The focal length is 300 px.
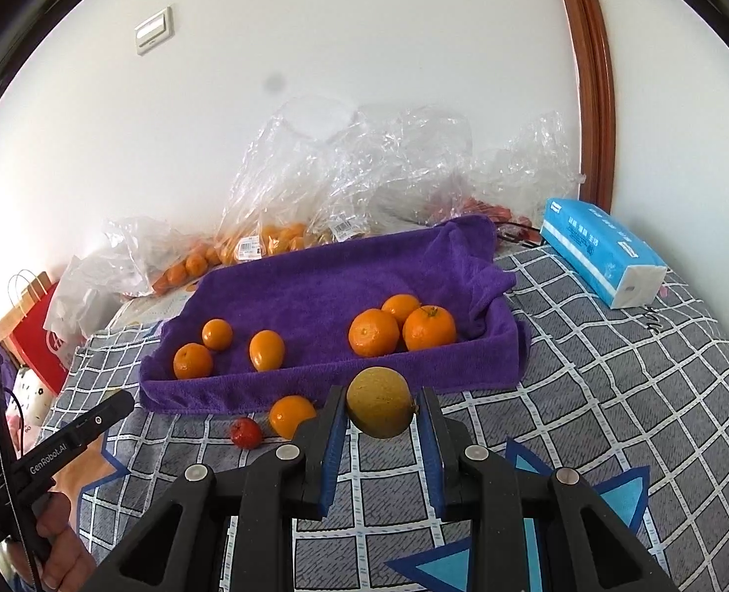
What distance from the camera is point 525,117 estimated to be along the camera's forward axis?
1.401ft

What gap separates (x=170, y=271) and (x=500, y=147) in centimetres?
61.3

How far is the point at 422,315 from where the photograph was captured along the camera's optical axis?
228mm

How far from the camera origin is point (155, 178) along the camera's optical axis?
47.7cm

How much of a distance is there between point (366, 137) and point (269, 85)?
240mm

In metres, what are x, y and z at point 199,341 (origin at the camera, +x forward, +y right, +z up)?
(0.304, -0.186, -0.048)

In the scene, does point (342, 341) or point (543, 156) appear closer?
point (342, 341)

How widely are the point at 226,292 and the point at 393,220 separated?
24.0cm

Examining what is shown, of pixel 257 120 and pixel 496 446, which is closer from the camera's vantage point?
pixel 496 446

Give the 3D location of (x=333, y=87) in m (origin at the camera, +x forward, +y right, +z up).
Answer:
(0.415, -0.056, 0.345)

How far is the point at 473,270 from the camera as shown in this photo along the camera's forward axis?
0.913 ft

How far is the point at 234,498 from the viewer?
61mm

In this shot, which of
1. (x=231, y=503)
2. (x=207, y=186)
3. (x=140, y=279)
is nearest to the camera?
(x=231, y=503)

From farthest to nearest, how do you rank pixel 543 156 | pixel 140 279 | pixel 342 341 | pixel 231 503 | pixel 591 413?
1. pixel 140 279
2. pixel 543 156
3. pixel 342 341
4. pixel 591 413
5. pixel 231 503

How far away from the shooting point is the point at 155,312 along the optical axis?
40.3cm

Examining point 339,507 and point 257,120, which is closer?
point 339,507

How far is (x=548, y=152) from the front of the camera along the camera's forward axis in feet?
1.21

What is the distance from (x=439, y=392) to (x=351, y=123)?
0.44 metres

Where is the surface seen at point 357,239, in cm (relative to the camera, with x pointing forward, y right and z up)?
(37.4, -0.9, 7.0)

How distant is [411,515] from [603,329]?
22.2 centimetres

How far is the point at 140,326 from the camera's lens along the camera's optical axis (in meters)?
0.38

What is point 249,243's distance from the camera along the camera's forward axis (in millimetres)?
456

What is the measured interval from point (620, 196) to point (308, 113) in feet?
1.93
